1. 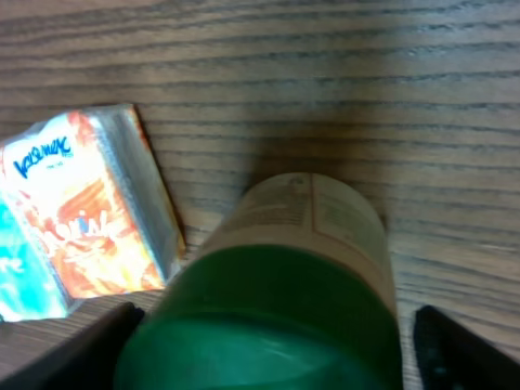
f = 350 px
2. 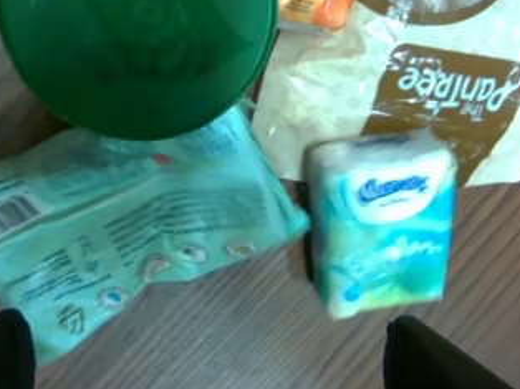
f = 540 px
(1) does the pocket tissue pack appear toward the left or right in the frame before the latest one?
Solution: Left
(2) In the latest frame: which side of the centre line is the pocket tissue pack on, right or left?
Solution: Right
